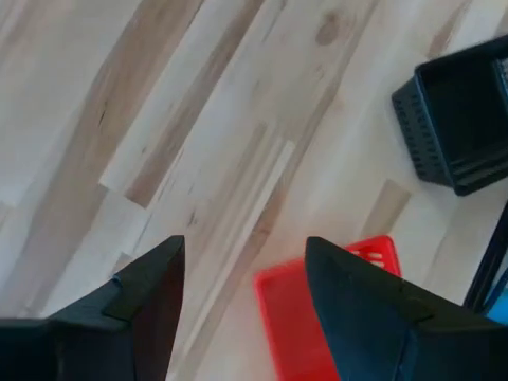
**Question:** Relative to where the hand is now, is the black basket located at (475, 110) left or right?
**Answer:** Right, I think.

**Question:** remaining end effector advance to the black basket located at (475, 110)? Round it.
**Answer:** 26 cm along the approach axis.

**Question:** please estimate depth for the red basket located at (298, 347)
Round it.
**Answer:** It's 31 cm away.

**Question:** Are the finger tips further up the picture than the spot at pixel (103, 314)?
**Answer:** Yes.

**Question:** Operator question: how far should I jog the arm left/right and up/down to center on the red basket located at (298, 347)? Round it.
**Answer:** 6 cm right and 18 cm down in the gripper frame.

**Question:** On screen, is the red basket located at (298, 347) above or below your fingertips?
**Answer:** In the photo, the red basket located at (298, 347) is below the fingertips.

